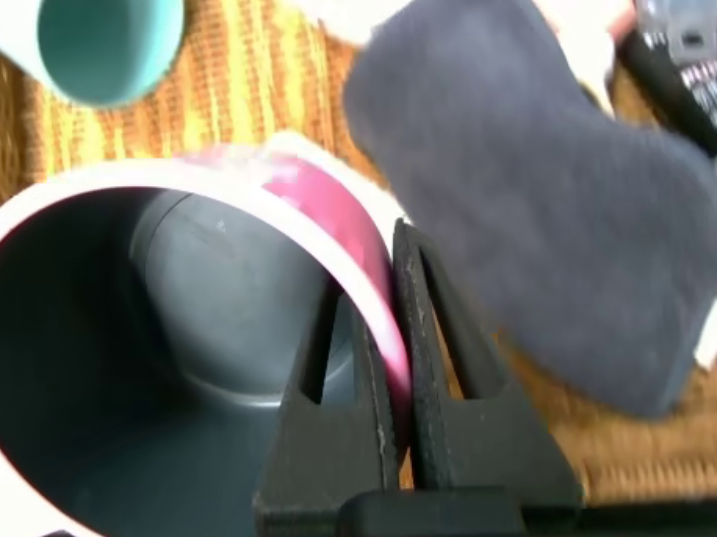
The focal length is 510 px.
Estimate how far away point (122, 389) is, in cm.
10.9
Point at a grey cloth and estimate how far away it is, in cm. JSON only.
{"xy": [545, 187], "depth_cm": 16.8}
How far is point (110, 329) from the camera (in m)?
0.110
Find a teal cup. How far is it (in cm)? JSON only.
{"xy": [110, 39], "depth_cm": 25.9}
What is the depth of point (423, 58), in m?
0.174
